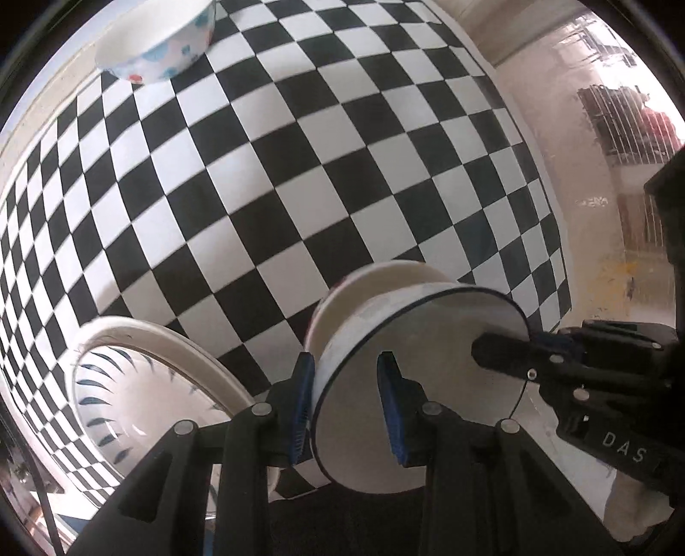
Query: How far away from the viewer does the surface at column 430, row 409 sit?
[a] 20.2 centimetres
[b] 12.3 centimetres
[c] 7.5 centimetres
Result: [c] 7.5 centimetres
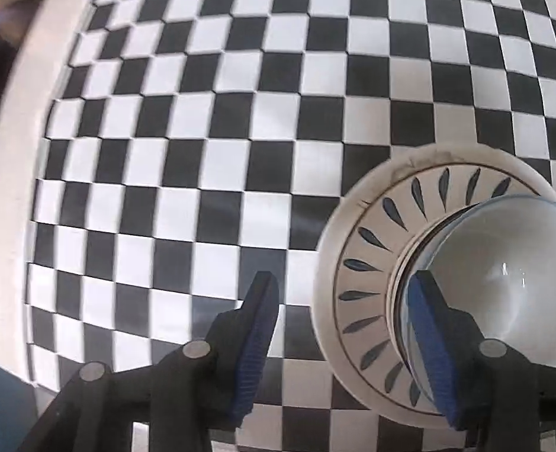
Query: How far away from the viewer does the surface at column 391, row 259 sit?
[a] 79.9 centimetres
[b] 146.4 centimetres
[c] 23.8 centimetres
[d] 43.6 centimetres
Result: [c] 23.8 centimetres
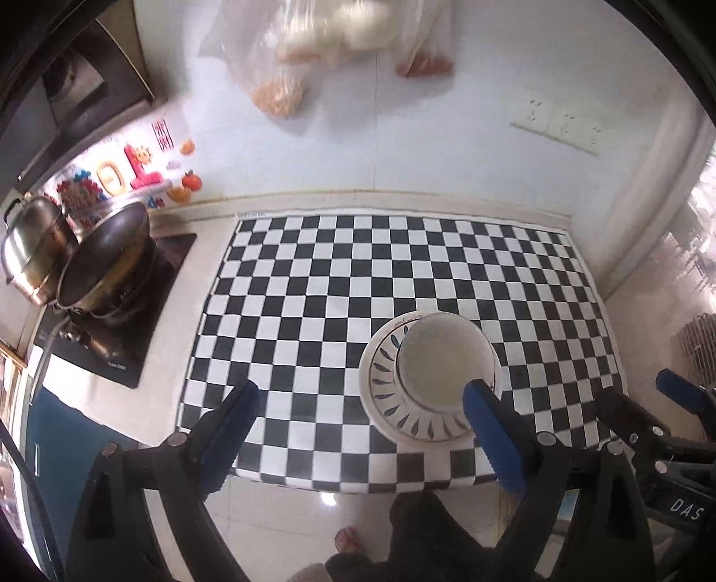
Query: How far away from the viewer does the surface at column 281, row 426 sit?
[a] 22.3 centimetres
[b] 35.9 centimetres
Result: [b] 35.9 centimetres
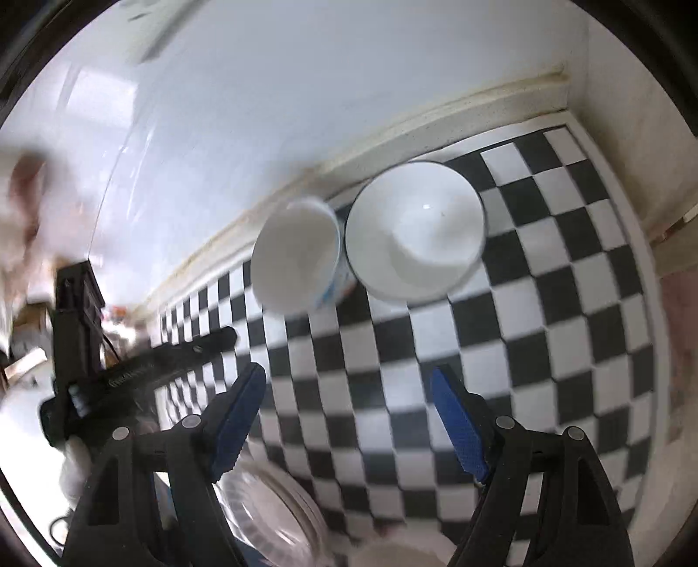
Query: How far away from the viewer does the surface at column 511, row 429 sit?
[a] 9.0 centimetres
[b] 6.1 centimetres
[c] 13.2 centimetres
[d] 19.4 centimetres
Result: [b] 6.1 centimetres
